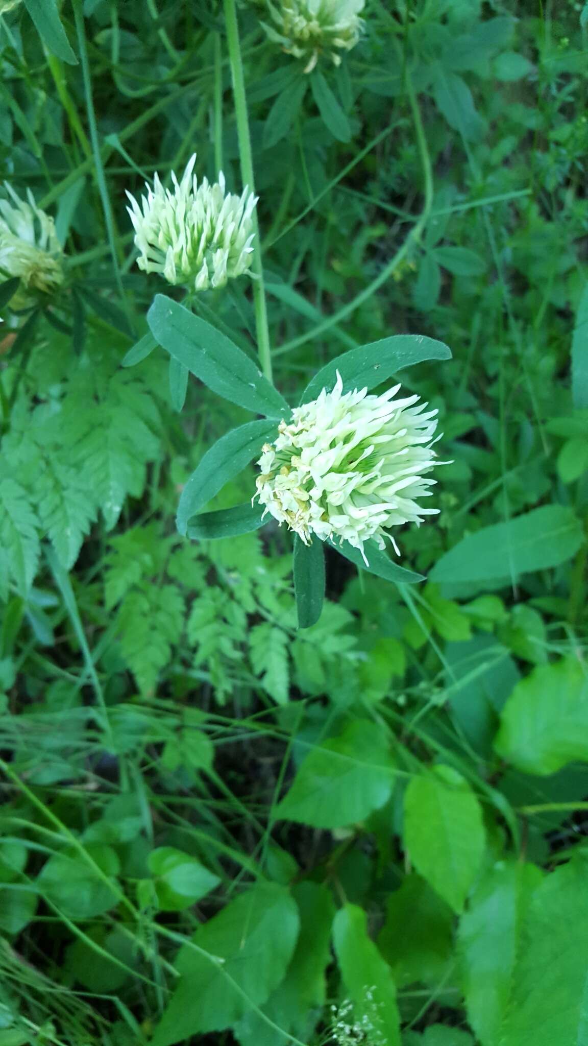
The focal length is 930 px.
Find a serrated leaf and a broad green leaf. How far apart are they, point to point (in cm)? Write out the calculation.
Serrated leaf: at (444, 832), depth ≈ 26.6 cm
Broad green leaf: at (513, 547), depth ≈ 30.5 cm
Difference in the image plane ≈ 8.5 cm
Depth difference = 30.5 - 26.6 = 3.9 cm
Distance = √(difference in the image plane² + depth difference²) = √(8.5² + 3.9²) = 9.4 cm
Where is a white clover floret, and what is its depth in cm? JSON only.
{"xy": [350, 466], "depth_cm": 19.2}
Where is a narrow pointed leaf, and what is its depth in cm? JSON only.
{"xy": [375, 363], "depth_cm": 20.6}
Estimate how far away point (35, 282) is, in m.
0.250
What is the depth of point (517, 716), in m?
0.291
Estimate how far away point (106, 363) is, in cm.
26.9
